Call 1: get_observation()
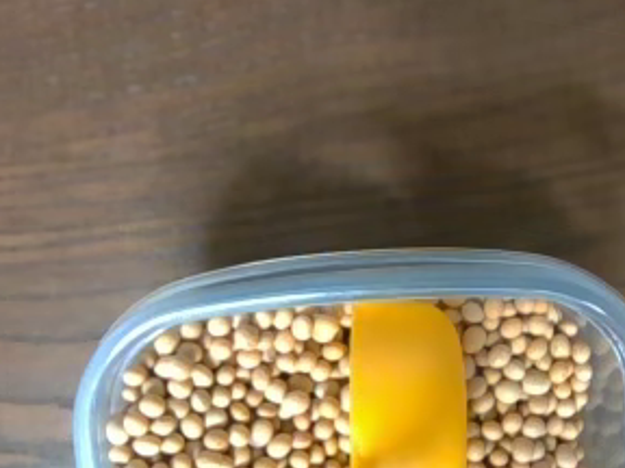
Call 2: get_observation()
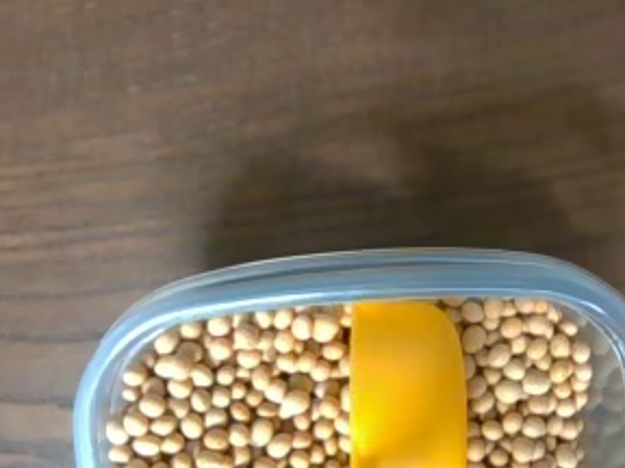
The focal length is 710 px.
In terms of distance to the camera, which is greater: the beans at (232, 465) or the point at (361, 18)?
the point at (361, 18)
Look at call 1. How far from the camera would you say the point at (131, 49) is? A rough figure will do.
approximately 0.25 meters
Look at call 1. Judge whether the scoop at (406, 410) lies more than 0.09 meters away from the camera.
yes
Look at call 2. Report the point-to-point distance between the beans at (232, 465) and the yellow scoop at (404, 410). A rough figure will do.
approximately 0.05 meters
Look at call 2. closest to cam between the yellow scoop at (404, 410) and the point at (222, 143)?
the yellow scoop at (404, 410)
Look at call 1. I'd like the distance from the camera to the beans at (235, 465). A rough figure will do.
approximately 0.20 meters
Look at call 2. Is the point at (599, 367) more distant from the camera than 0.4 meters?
no
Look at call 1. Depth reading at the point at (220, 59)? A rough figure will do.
approximately 0.25 meters
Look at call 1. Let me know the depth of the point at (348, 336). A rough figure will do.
approximately 0.20 meters
